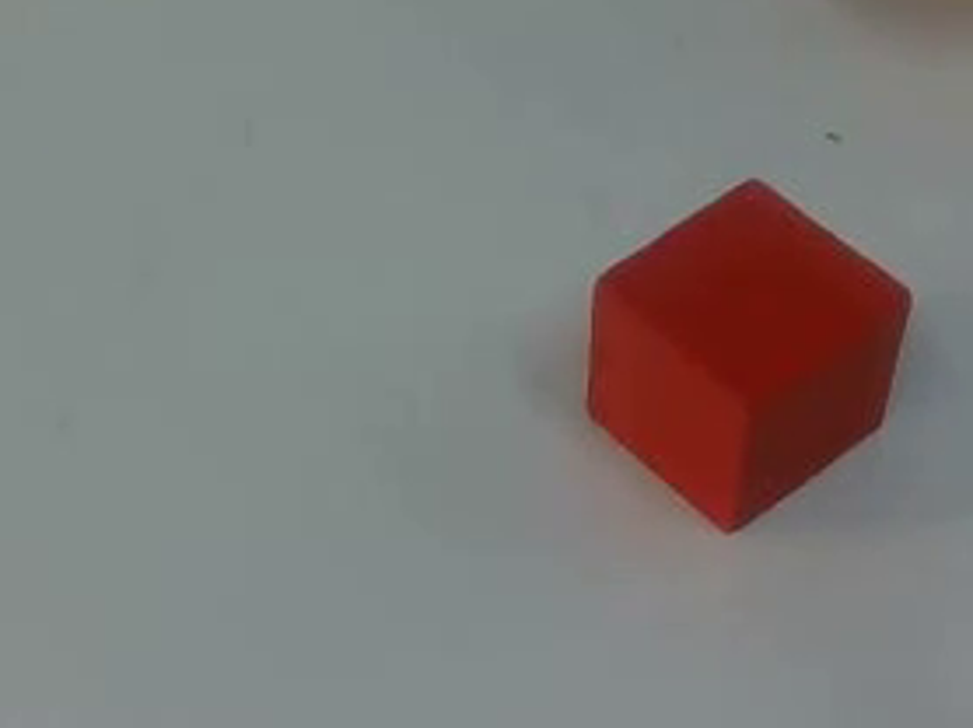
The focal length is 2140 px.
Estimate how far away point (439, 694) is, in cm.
45.5
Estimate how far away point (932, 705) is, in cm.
44.7
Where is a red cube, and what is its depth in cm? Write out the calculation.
Location: (743, 334)
Edges: (645, 464), (836, 236)
Size in the image = √((836 − 645)² + (464 − 236)²) = 297 px
True size ≈ 6.6 cm
Distance from the camera = focal length × true size / size in the image = 2140 × 6.6 / 297 = 47.6 cm
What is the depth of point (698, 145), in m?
0.558
